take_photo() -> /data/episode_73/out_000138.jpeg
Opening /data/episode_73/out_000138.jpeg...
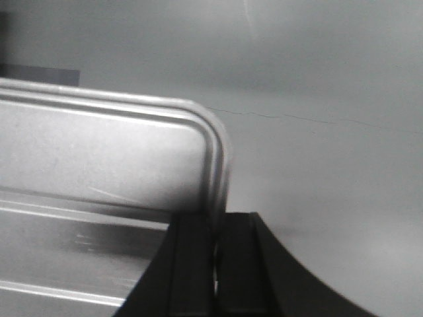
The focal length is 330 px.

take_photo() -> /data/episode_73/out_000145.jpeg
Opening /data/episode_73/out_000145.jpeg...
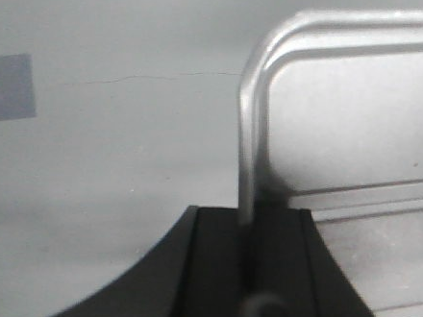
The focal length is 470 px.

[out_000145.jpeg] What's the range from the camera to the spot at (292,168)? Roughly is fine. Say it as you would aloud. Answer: one hundred twenty-seven millimetres
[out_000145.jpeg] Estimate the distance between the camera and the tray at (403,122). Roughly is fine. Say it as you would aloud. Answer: one hundred thirty-two millimetres
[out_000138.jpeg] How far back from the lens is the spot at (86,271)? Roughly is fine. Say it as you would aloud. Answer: one hundred forty-two millimetres
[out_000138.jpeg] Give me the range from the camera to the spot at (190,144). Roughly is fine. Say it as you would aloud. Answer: one hundred twenty millimetres
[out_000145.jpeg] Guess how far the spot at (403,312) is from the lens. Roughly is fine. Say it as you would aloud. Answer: one hundred sixty millimetres
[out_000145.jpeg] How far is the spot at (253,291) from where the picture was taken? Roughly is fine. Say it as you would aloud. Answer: eighty-six millimetres
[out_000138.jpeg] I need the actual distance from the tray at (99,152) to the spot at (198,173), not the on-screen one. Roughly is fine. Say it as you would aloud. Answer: forty millimetres
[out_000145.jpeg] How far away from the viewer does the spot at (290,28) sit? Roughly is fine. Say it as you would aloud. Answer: one hundred twelve millimetres
